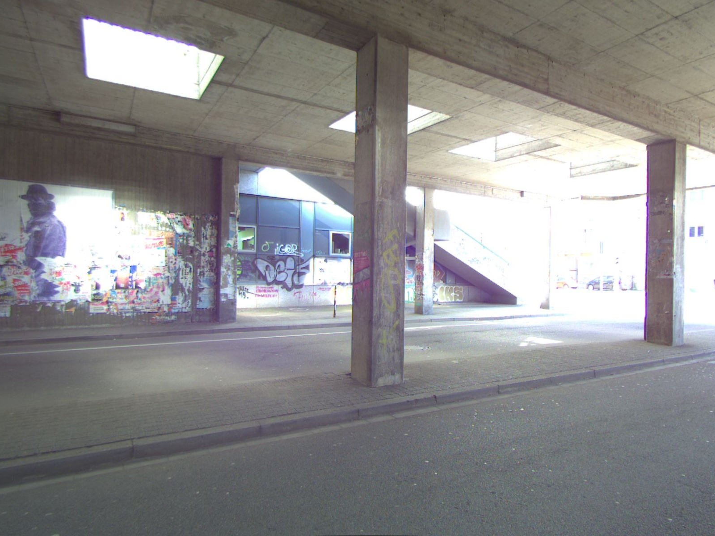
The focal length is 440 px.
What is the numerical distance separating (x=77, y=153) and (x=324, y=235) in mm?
9039

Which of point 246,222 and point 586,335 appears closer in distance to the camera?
point 586,335

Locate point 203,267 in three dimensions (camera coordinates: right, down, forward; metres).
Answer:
(-4.25, -0.02, 12.36)

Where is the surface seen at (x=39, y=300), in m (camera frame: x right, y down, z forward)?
(-7.43, 0.74, 10.54)

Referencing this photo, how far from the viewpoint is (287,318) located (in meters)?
13.1

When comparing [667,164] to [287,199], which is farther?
[287,199]

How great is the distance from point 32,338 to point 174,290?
3.27 m

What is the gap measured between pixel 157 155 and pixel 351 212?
27.4ft

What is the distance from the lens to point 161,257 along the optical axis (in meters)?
11.8

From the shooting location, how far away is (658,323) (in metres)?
8.86

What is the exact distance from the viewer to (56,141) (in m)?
10.7

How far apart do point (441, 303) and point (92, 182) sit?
1318 centimetres

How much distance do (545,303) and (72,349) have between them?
17637 mm

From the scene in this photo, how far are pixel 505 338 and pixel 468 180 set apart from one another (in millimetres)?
8689

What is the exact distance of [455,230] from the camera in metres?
19.0

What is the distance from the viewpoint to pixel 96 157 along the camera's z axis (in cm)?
1107

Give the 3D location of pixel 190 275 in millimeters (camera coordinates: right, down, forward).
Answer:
(-4533, 199, 12137)

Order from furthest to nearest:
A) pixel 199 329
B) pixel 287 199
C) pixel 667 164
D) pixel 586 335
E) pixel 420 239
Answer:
pixel 287 199, pixel 420 239, pixel 199 329, pixel 586 335, pixel 667 164

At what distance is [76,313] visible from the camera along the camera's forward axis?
10.9 m

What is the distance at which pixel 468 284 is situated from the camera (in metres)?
21.9

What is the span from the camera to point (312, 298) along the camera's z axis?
17.8 m

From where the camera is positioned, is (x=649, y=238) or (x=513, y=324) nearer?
(x=649, y=238)

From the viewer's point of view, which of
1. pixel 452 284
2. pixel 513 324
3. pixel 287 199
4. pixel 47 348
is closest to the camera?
pixel 47 348
